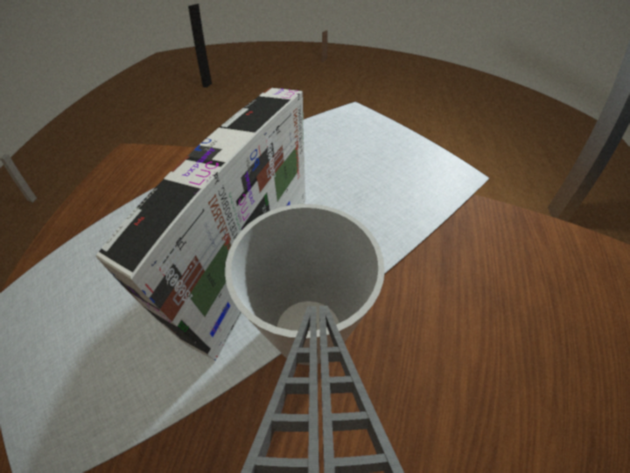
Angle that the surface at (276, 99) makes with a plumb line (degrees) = 90
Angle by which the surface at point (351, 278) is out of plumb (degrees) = 7
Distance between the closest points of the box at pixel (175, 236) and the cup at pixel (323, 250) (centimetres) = 1.7
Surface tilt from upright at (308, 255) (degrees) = 7
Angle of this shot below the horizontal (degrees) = 51
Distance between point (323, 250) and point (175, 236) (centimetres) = 9.2
